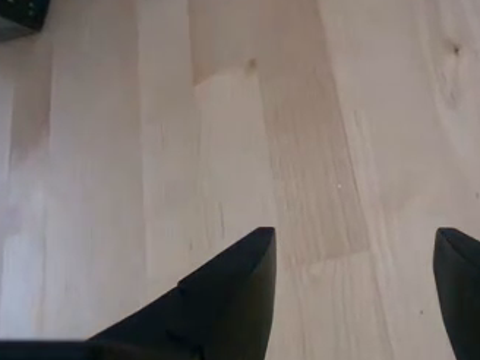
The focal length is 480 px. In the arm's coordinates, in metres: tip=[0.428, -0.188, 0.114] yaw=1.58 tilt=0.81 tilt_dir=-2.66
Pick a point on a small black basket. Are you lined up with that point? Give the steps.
Small black basket: at (8, 16)
Spot straight below the gripper: (447, 292)
Gap right in the image: about -0.315 m
Gap up in the image: about 0.223 m
Image right, in the arm's axes = (cos(yaw), sin(yaw)) = (cos(1.58), sin(1.58)) = (-0.009, 1.000)
Image up, in the arm's axes = (-sin(yaw), cos(yaw)) = (-1.000, -0.009)
Move = gap right * image right + gap up * image up = -0.315 * (-0.009, 1.000) + 0.223 * (-1.000, -0.009) = (-0.220, -0.317) m
Goal = tip + move = (0.428, -0.188) + (-0.220, -0.317) = (0.208, -0.505) m
Distance to move = sqrt((-0.220)^2 + (-0.317)^2) = 0.386 m
Lined up (within 0.02 m)? 0.386 >= 0.02, so no
